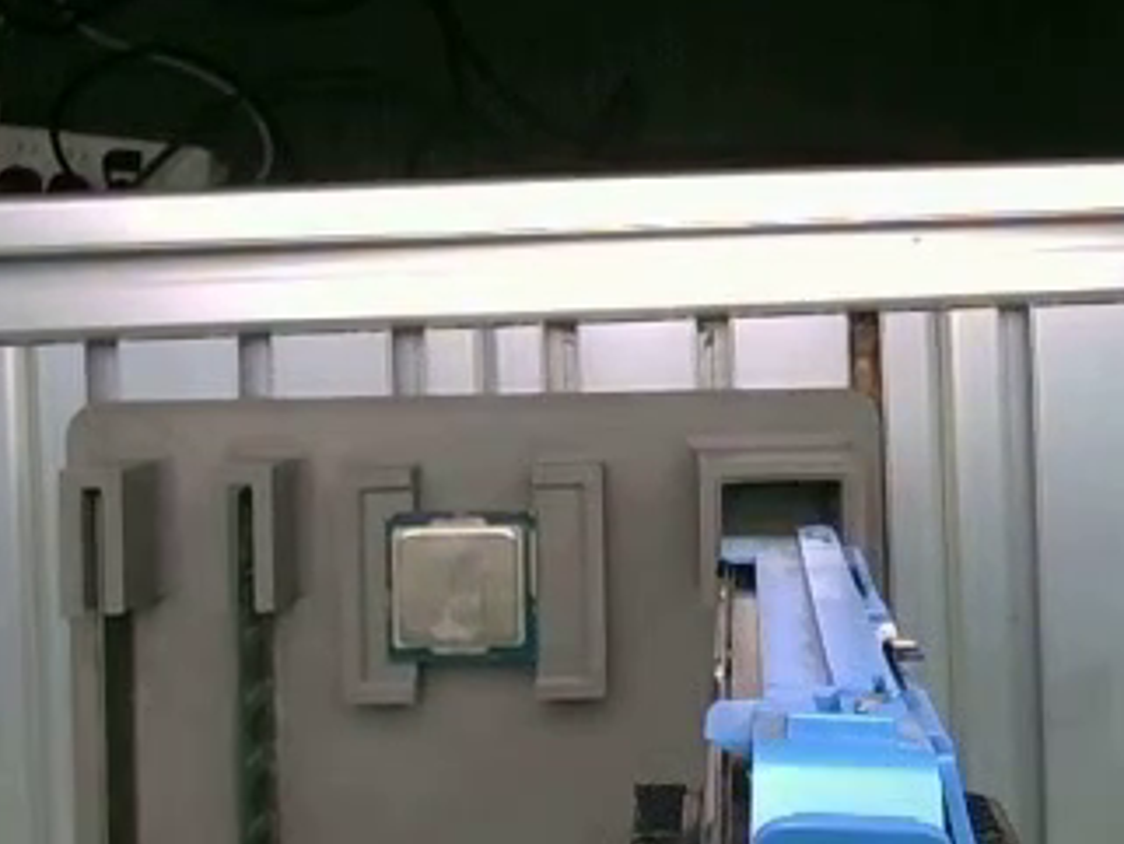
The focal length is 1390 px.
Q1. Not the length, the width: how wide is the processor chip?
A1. 1.4 in

